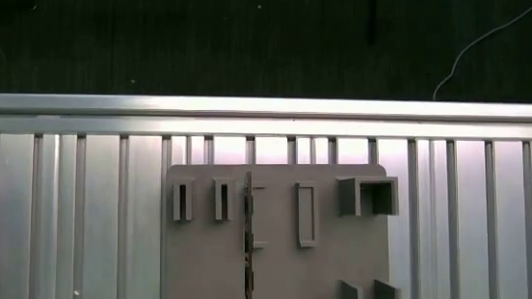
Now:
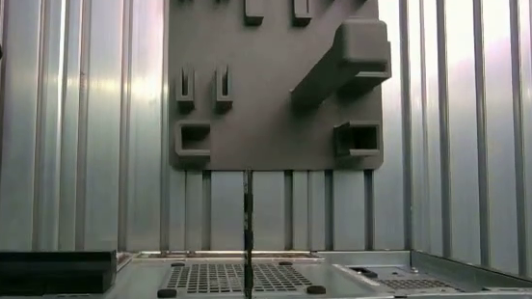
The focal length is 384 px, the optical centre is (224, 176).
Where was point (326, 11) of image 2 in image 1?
[332, 230]
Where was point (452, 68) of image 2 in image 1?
[466, 283]
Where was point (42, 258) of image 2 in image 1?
out of view
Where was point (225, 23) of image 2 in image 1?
[224, 248]
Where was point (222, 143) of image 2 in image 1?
out of view
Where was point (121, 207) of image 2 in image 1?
out of view
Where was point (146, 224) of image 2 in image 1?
out of view
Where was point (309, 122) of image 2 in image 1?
out of view
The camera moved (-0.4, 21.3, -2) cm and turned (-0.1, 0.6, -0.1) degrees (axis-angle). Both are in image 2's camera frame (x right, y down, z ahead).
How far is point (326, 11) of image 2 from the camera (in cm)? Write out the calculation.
In image 1: (332, 230)
Lens distortion: small
Corrected for the turn = (332, 230) rotated by (0.1, -0.6, 0.1) degrees = (328, 229)
Parallax in y = 229 - 11 = 218 px
Pixels from centre = 229 - 176 = 53 px
Depth = (focal length * move down - pixels from centre * move ahead) / parallax = (384 * 21.3 - 53 * (-2)) / 218 = (8179.2 - (-106)) / 218 = 8285.2 / 218 = 38.0 cm
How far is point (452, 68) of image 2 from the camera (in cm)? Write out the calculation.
In image 1: (466, 283)
Lens distortion: small
Corrected for the turn = (466, 283) rotated by (0.1, -0.6, 0.1) degrees = (460, 282)
Parallax in y = 282 - 68 = 214 px
Pixels from centre = 282 - 176 = 106 px
Depth = (focal length * move down - pixels from centre * move ahead) / parallax = (384 * 21.3 - 106 * (-2)) / 214 = (8179.2 - (-212)) / 214 = 8391.2 / 214 = 39.2 cm
